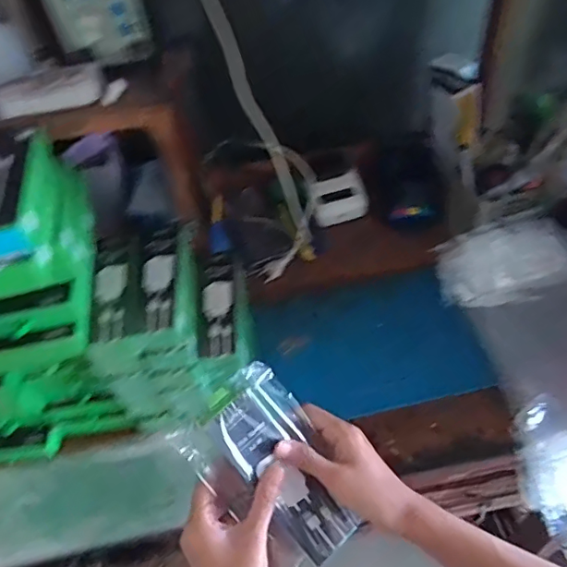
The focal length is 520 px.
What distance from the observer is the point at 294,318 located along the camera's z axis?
2.413 ft

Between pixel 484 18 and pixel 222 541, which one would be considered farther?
pixel 484 18

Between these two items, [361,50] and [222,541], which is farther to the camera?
[361,50]

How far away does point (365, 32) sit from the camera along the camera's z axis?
131.6cm

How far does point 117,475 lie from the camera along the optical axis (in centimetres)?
58.7

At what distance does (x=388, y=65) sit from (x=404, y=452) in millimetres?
1078

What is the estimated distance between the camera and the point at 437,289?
0.68 metres

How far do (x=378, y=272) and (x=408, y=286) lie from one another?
0.172 ft

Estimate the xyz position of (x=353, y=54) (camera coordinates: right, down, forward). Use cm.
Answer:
(18.8, -61.6, 138.8)

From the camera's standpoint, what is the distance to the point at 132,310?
1.700 feet

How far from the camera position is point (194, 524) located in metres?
0.38

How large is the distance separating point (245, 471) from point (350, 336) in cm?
35.1

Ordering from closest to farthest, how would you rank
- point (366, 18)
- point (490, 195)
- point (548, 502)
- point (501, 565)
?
point (501, 565), point (548, 502), point (490, 195), point (366, 18)

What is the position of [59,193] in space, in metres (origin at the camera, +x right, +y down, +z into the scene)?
(-0.212, -0.085, 0.498)

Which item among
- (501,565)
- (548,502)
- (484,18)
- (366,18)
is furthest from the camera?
(366,18)

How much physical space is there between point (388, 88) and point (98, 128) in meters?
1.04

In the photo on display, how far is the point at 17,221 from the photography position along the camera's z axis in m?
0.41

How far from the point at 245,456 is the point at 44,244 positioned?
0.24 meters

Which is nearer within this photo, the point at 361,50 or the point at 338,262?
the point at 338,262

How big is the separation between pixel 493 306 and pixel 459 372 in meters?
0.10

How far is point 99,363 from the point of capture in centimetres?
51.6

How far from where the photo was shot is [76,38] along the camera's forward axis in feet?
1.68

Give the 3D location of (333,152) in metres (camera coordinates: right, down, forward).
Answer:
(0.078, -0.202, 0.800)
